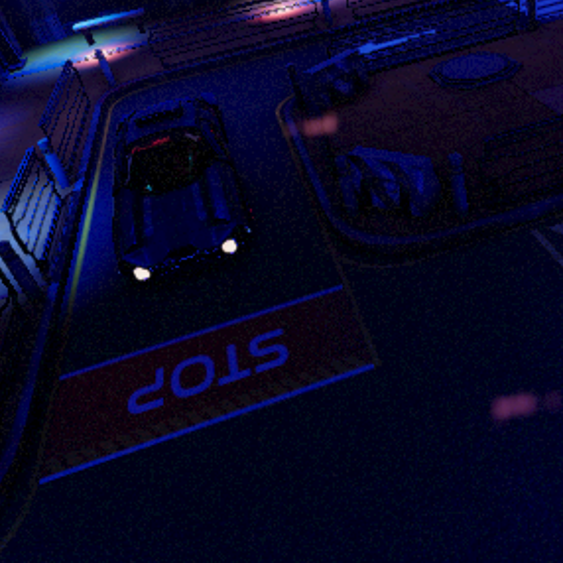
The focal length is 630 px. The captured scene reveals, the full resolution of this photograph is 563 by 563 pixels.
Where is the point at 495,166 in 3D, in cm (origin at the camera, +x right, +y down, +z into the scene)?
(382, -206, 1059)

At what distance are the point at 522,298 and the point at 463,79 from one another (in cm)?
730

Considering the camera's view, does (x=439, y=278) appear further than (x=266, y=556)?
Yes

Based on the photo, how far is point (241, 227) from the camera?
33.0 ft

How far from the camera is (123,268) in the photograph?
10.2 metres

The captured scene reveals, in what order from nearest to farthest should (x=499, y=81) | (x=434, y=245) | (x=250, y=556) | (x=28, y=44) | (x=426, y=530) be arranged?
(x=426, y=530), (x=250, y=556), (x=434, y=245), (x=499, y=81), (x=28, y=44)

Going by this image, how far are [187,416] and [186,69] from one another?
13794 mm

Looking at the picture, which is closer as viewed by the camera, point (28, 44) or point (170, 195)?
point (170, 195)

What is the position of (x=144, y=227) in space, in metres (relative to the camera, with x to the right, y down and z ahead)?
(-1.98, -0.86, 10.23)

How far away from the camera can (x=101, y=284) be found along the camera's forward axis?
11350 millimetres

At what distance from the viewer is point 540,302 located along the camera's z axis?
800 centimetres

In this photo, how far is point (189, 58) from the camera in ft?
65.9

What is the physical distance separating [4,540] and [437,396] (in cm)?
498

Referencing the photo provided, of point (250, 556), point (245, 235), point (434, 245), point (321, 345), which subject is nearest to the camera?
point (250, 556)

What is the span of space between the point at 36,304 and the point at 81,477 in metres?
3.83

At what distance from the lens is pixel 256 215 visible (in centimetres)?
1181

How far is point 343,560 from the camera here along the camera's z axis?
6216 mm

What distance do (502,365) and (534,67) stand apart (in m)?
9.01

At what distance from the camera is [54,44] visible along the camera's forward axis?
25393mm

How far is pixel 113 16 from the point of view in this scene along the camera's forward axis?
23648 millimetres

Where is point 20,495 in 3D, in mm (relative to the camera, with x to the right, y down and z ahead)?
(-2885, 2433, 8179)

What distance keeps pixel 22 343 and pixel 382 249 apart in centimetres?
547

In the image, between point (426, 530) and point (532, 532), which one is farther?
point (426, 530)
